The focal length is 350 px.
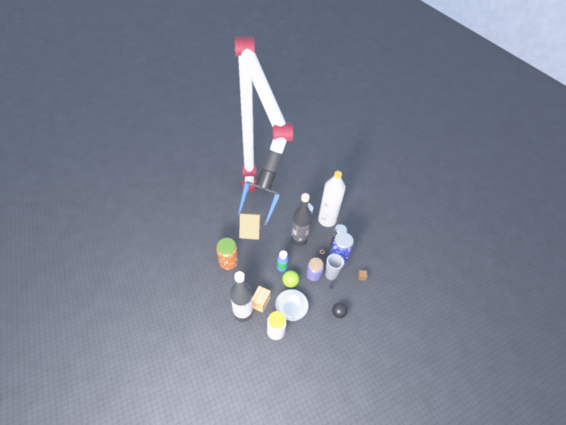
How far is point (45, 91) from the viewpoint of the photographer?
2.240m

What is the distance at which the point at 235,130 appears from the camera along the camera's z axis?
6.846 ft

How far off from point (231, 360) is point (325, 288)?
1.540 feet

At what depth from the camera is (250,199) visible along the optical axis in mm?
1755

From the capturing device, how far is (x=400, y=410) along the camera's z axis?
1194 millimetres

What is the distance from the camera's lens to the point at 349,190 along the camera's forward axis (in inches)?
71.93

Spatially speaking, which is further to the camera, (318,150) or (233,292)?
(318,150)

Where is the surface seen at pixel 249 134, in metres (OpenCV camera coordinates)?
(-0.144, -0.335, 1.499)

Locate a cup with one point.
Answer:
(335,263)

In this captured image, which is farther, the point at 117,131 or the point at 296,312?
the point at 117,131

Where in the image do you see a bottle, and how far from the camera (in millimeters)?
(282,261), 1447 millimeters

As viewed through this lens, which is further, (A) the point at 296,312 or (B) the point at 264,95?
(A) the point at 296,312

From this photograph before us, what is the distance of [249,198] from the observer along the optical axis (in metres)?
1.758

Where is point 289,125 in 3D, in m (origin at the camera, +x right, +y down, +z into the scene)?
(0.021, -0.298, 1.202)

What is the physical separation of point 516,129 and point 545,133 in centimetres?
17.5

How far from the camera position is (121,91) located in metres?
2.279

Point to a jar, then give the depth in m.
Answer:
[315, 269], 1.410 m

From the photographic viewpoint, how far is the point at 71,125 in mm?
2043

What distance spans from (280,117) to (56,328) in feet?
3.731

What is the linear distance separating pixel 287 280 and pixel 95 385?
76.4cm
